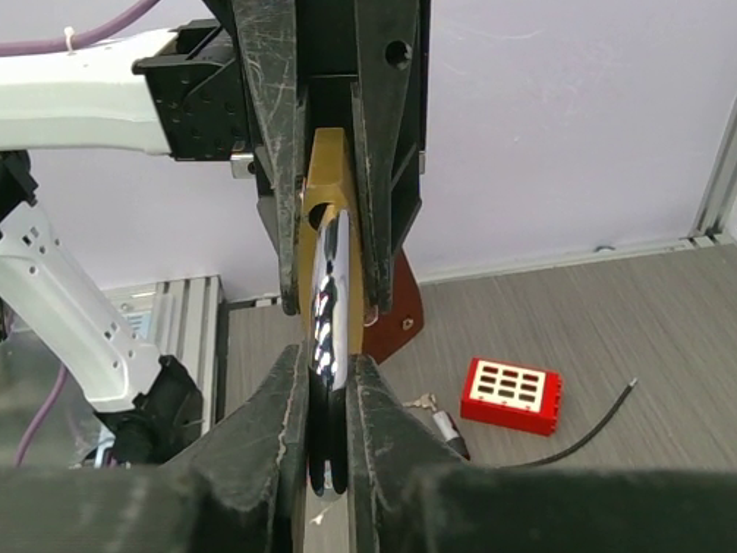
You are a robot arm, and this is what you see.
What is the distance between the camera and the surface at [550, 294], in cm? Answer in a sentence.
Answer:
The surface at [550, 294] is at a depth of 84.6 cm.
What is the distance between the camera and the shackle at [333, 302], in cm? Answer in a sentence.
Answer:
The shackle at [333, 302] is at a depth of 14.3 cm.
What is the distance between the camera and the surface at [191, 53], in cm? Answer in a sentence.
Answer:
The surface at [191, 53] is at a depth of 33.2 cm.
